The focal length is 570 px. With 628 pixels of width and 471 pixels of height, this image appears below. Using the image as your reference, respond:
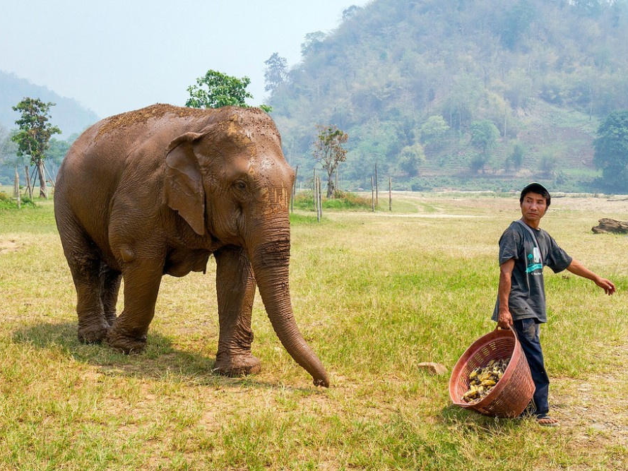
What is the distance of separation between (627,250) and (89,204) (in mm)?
15538

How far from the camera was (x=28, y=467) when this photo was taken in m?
3.84

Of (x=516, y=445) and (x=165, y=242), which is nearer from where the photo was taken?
(x=516, y=445)

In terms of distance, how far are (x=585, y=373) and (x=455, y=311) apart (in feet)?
8.40

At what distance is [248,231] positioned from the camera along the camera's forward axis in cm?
541

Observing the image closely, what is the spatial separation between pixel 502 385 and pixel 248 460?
1961 millimetres

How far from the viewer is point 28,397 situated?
499 cm

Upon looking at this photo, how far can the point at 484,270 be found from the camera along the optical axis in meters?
12.4

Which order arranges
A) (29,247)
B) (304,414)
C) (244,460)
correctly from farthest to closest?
(29,247), (304,414), (244,460)

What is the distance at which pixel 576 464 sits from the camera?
161 inches

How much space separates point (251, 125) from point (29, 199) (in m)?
28.1

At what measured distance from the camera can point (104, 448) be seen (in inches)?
164

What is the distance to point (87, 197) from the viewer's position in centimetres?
675

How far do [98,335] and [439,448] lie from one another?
4514mm

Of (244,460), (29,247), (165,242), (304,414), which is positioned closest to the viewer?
(244,460)

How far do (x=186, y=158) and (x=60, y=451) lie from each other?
9.46 ft

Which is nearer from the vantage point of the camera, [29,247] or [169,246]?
[169,246]

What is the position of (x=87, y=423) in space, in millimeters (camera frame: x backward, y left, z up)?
(-4645, 1824, -1513)

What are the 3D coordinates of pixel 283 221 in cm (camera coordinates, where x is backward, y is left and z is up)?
(-535, 28, 13)

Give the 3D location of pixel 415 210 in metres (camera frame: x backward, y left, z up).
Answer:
(-42.62, -7.56, 1.85)

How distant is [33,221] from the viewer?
23.0 meters

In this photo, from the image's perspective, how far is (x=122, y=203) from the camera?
6123 mm

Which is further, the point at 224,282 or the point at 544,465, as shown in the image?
the point at 224,282
